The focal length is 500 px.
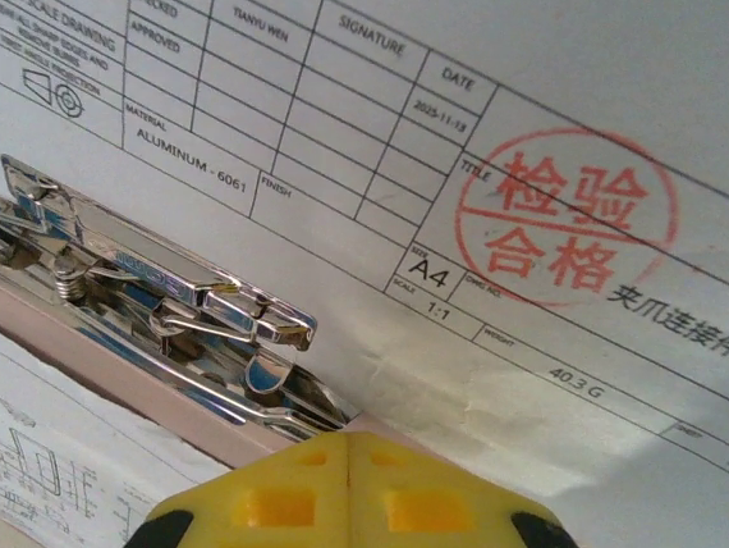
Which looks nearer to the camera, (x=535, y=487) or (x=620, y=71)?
(x=620, y=71)

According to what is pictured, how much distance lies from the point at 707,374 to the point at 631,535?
0.04 meters

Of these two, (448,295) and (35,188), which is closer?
(448,295)

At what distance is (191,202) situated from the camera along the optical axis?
0.281 feet

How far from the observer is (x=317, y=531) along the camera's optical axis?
0.06 m

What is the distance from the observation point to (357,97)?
65 millimetres

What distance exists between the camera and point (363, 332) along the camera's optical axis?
0.09m

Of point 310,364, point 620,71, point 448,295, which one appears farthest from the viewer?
point 310,364

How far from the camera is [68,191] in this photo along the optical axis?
96 millimetres

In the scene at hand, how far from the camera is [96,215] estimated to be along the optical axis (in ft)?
0.32

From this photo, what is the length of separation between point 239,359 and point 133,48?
61 mm

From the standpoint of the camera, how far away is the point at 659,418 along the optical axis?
7.6 centimetres

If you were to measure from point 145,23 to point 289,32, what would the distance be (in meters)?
0.02

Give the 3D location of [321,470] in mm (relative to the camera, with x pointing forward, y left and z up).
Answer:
(75, 6, -29)

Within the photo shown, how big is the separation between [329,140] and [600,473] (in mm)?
72

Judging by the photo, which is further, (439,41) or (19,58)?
(19,58)

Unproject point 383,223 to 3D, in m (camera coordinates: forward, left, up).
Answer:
(0.074, -0.003, 0.007)

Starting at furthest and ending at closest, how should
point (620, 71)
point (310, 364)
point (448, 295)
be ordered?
point (310, 364), point (448, 295), point (620, 71)

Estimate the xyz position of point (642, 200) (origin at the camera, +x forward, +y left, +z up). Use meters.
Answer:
(0.060, -0.033, 0.009)

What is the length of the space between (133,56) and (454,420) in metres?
0.08

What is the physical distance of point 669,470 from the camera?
8.1cm

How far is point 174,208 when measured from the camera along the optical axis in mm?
88

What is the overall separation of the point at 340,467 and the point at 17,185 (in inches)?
3.40
